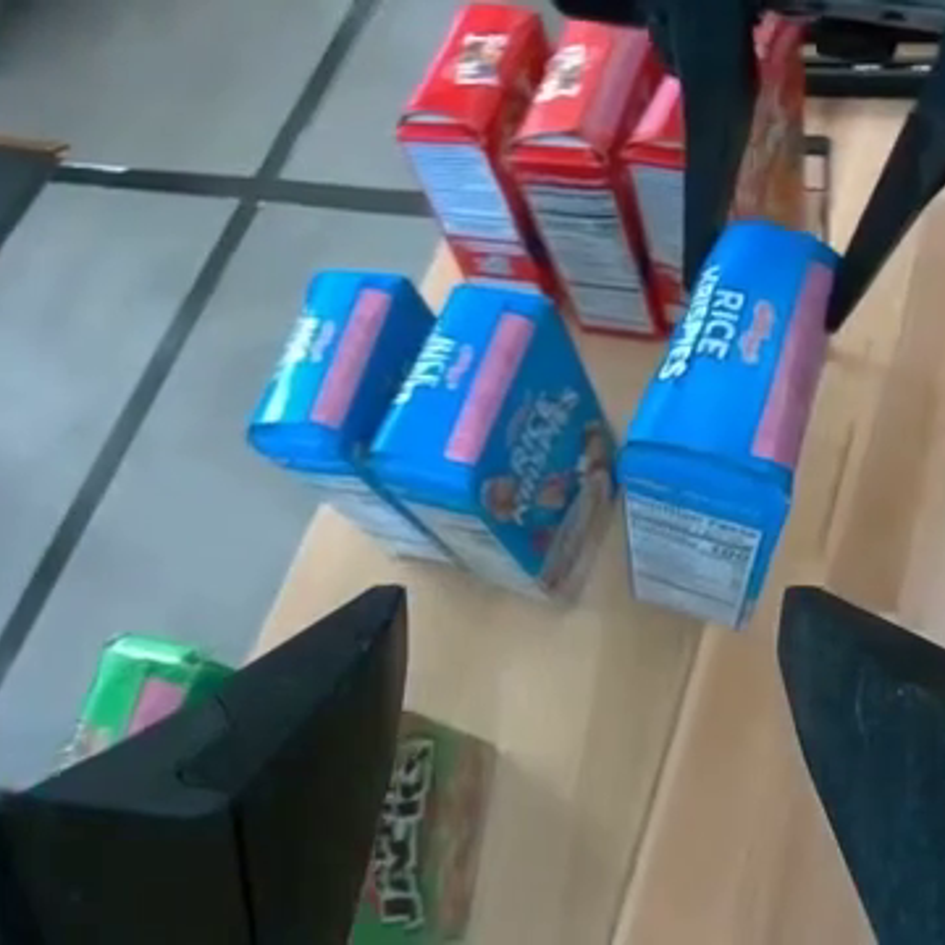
From the tips of the fingers, how far forward along the approach axis is the red box near (465, 106) in mm? Answer: 260
The red box near (465, 106), left or right of the fingertips, and how much in mm? Use signs: + is left. Answer: 35
Is the blue cereal box near (707, 468) on the left or right of the gripper as seen in the photo? Answer: right
Tool tip moves 40 millimetres along its heading. Still short of the blue cereal box near (707, 468) afterwards? Yes or no? Answer: Yes.
